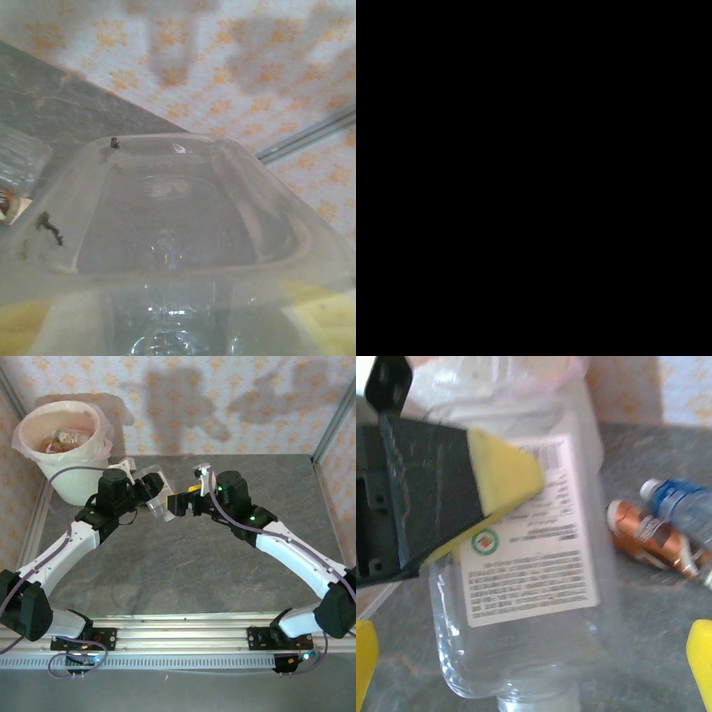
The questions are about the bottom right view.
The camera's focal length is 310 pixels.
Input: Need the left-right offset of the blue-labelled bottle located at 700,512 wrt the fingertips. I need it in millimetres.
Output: My estimate is 192 mm to the right.
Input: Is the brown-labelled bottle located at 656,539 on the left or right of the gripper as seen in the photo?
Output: The answer is right.
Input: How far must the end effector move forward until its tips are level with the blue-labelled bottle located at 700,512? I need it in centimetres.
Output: The blue-labelled bottle located at 700,512: 25.2 cm.
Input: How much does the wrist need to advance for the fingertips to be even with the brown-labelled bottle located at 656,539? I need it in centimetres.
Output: Approx. 25.2 cm.
